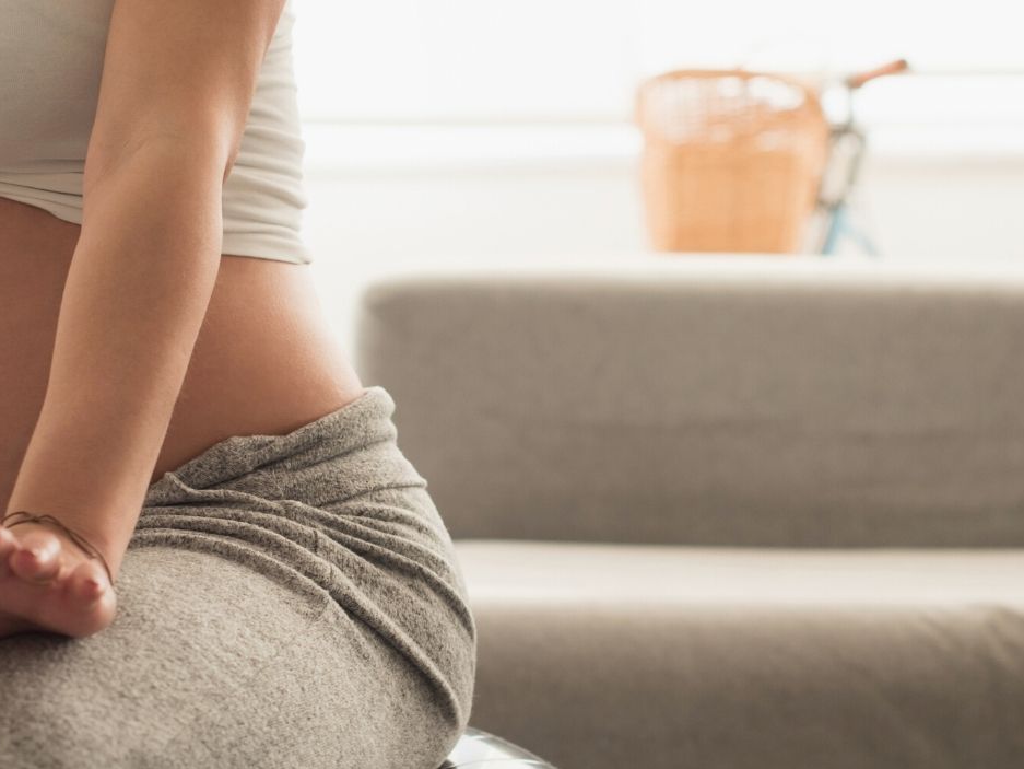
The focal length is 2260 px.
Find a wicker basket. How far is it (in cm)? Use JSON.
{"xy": [729, 158], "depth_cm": 321.0}
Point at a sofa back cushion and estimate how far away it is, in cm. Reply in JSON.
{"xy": [768, 399], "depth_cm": 279.2}
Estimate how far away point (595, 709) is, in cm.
211.4
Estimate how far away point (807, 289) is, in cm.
281.4
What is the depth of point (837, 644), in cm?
210.3
